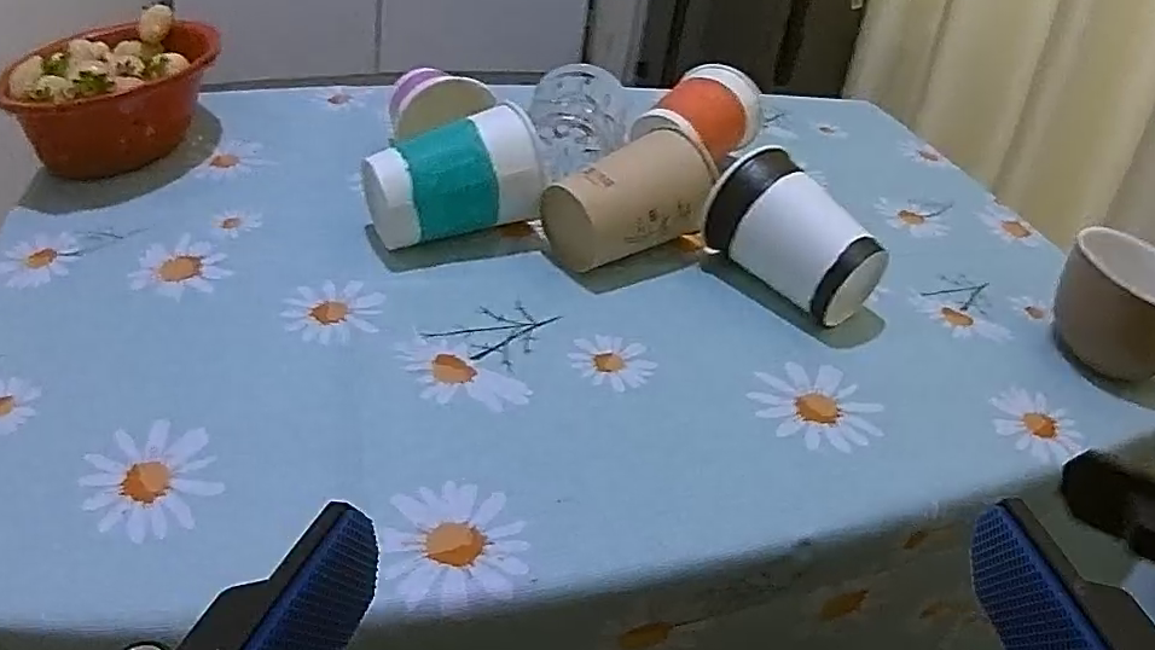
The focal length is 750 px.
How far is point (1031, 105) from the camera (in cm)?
108.6
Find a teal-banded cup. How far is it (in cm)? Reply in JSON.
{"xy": [456, 175], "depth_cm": 38.3}
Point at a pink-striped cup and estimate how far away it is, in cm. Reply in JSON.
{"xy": [433, 97], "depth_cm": 42.9}
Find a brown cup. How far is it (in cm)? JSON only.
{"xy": [630, 215], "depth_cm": 39.7}
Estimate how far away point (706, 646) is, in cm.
30.9
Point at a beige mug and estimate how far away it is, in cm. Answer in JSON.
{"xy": [1126, 300], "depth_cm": 38.5}
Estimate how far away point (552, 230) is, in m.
0.414
